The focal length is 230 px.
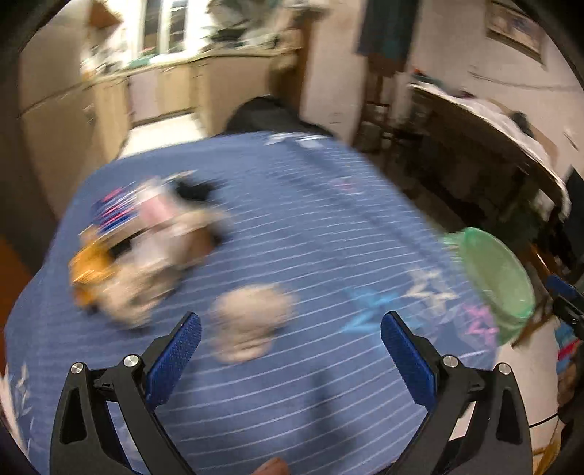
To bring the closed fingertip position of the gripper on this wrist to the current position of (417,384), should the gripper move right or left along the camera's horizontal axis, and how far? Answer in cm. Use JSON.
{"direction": "right", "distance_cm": 4.8}

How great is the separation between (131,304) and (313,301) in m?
0.164

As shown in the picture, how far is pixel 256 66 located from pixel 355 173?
4.746 feet

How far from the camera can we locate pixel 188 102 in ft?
7.359

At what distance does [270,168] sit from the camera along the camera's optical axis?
353 millimetres

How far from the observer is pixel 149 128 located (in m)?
2.001

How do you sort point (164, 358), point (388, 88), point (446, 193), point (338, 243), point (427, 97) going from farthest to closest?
1. point (388, 88)
2. point (446, 193)
3. point (427, 97)
4. point (338, 243)
5. point (164, 358)

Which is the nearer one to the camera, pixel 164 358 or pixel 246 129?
pixel 164 358

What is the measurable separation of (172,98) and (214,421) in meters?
3.197

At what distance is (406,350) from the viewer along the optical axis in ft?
0.253

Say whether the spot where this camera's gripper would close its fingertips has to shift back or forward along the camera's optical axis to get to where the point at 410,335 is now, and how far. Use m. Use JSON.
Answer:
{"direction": "back", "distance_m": 0.050}

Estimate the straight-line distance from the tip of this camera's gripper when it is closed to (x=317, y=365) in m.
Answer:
0.072

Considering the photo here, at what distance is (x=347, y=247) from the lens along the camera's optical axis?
0.254 metres

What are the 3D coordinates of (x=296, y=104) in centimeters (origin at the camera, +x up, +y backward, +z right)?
(100.4, -132.2, 3.7)

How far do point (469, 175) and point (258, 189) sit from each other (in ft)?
4.362

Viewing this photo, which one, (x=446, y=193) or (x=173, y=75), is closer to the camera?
(x=446, y=193)

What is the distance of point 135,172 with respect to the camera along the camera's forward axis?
0.319 metres

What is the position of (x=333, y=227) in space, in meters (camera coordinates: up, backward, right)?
(0.028, -0.275, 0.053)

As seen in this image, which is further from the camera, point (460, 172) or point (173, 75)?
point (173, 75)

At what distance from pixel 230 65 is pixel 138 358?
66.38 inches

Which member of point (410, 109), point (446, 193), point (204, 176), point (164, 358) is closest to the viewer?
point (164, 358)

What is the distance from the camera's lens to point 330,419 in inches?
5.32

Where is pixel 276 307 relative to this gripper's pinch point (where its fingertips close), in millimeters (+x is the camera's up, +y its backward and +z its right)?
(-8, -30, -10)

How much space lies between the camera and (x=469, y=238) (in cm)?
38.8

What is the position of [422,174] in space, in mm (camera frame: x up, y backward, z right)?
(631, -1582, 1110)

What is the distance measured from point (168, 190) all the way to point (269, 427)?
0.272 meters

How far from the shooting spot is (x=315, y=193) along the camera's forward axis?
31.8 centimetres
